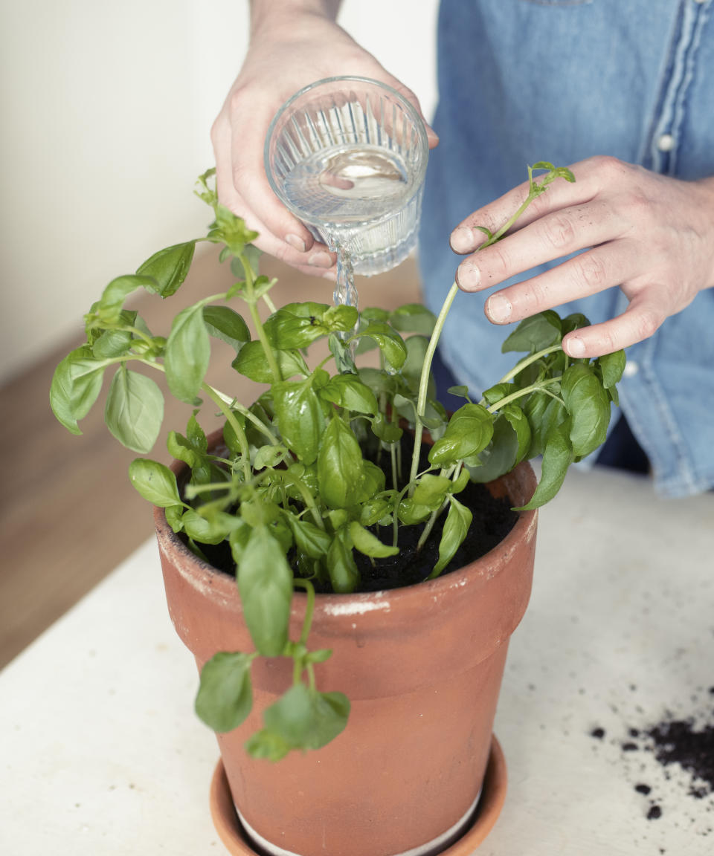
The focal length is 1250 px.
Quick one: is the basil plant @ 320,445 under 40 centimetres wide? Yes
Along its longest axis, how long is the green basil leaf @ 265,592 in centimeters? ~5.1 centimetres
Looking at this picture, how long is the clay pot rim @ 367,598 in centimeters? ~15.7 centimetres
